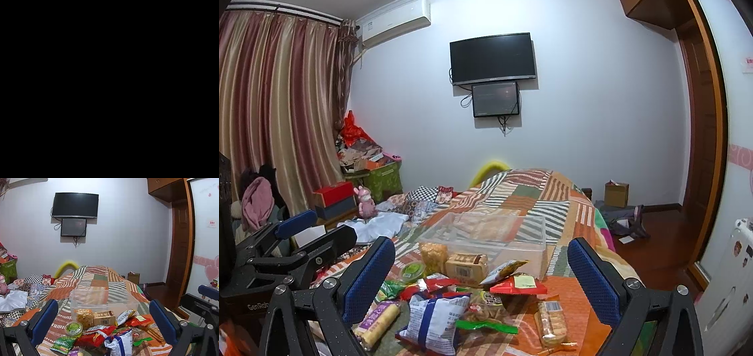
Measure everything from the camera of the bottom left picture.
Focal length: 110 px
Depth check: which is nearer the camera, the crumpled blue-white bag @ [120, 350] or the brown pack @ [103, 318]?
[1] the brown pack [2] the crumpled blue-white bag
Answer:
2
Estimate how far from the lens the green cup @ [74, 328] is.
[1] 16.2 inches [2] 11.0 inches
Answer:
2
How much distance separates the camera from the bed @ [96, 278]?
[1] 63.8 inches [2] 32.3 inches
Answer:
2
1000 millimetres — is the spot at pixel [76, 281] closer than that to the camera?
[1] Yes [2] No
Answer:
1
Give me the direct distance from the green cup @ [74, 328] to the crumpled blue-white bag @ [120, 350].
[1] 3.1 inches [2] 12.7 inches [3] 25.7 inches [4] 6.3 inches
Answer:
4
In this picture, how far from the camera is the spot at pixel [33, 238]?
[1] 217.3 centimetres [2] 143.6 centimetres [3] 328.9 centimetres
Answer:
2
